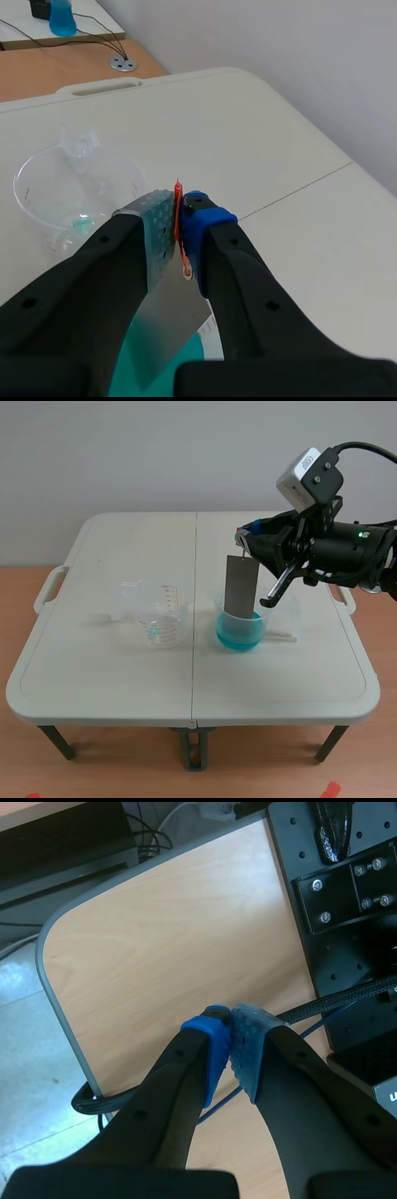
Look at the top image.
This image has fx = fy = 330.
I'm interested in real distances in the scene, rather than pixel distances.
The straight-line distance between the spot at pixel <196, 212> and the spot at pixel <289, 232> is 29.2 cm.
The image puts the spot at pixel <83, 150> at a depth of 29.1 cm.
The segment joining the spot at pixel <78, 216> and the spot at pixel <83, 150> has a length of 7.3 cm.
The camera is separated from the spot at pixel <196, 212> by 10.9 cm.
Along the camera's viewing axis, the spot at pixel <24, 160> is 35.3 cm out.
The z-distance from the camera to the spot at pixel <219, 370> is 4.2 cm.
